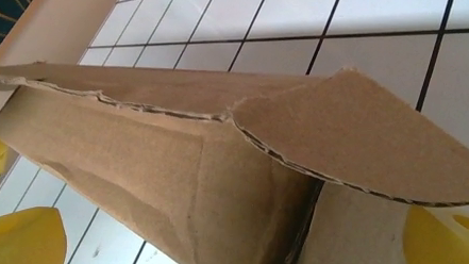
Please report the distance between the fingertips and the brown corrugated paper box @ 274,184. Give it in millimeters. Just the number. 17
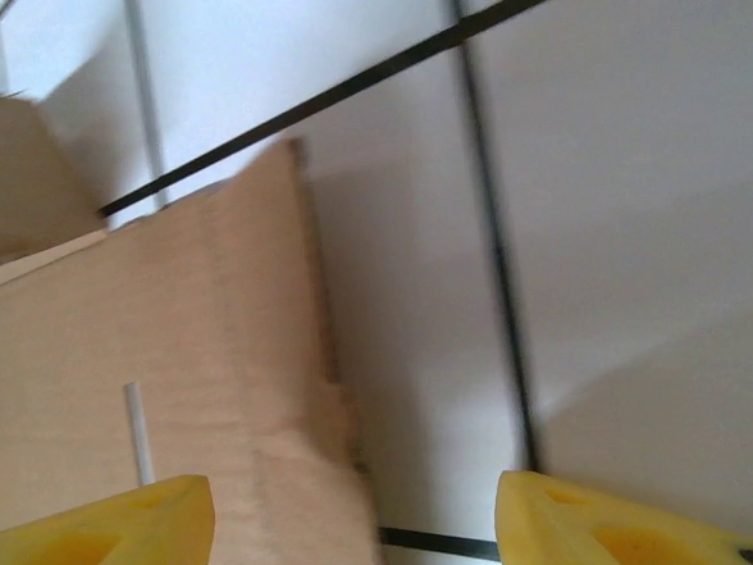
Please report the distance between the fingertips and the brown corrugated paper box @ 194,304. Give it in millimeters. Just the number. 82
